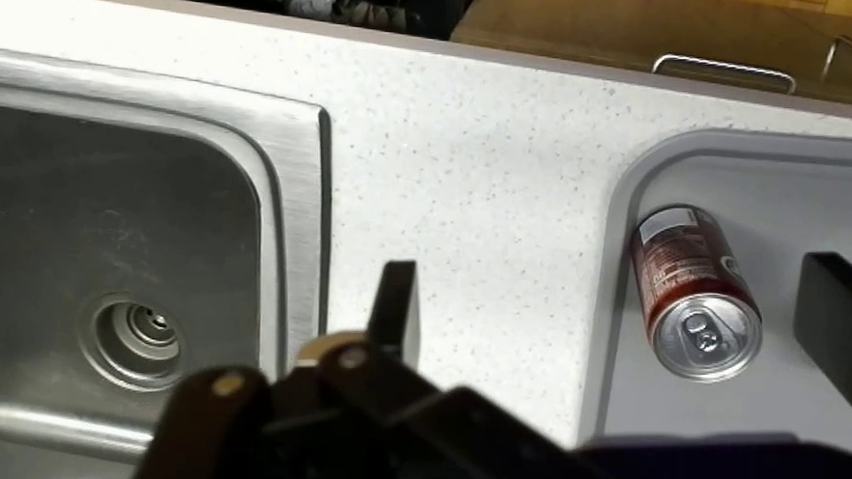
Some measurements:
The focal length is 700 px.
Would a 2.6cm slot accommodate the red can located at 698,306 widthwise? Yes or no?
No.

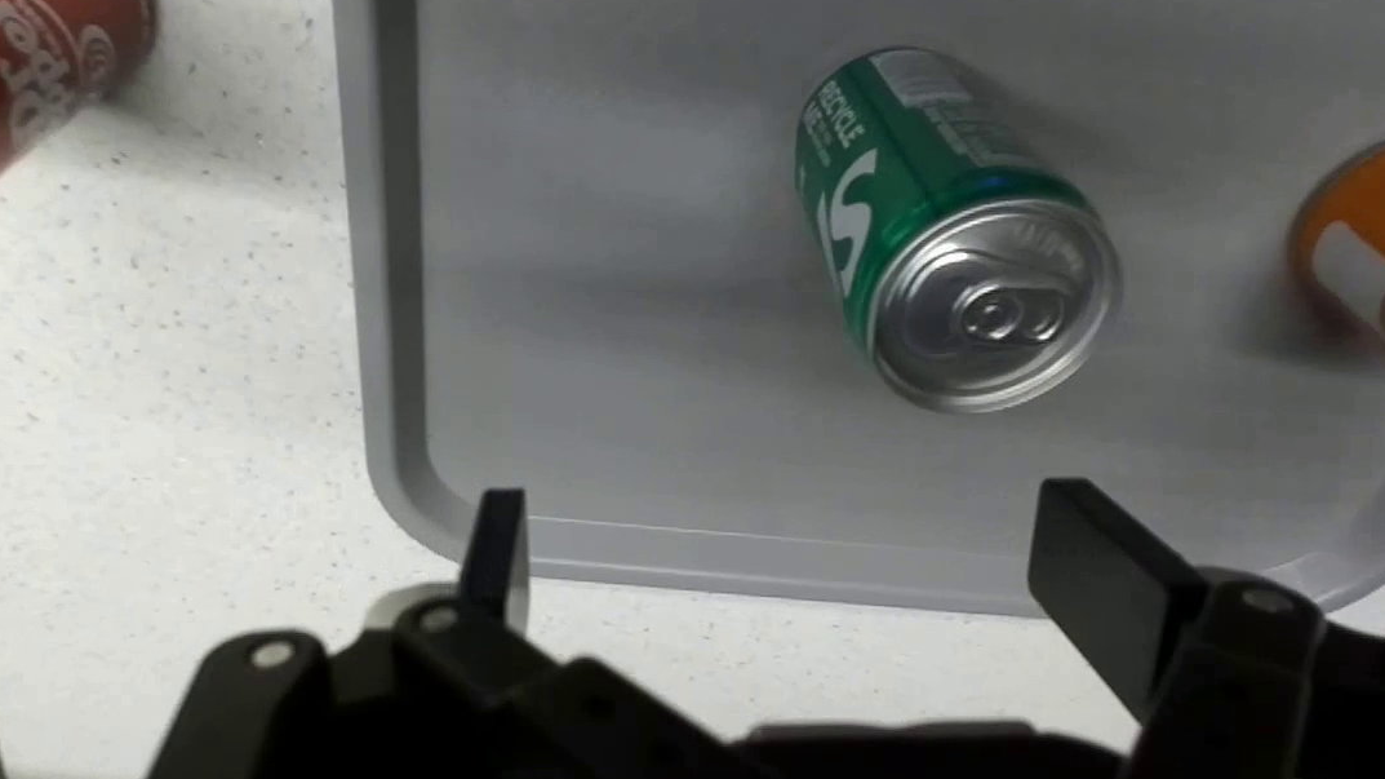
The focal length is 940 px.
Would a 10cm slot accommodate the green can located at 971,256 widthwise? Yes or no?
Yes.

